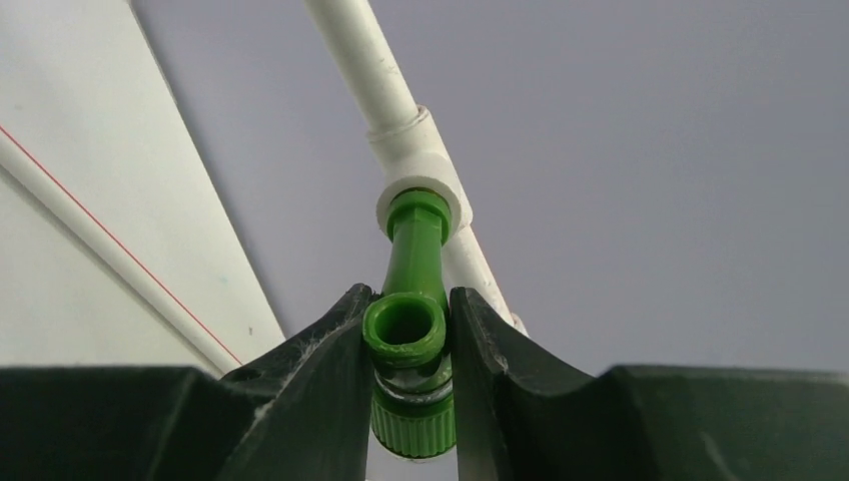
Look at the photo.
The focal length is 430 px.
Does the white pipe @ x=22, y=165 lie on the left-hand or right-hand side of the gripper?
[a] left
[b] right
a
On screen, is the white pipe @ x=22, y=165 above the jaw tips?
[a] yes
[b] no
a
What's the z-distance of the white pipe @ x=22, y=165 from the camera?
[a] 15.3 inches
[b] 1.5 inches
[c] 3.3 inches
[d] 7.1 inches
a
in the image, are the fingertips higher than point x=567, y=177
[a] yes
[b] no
b
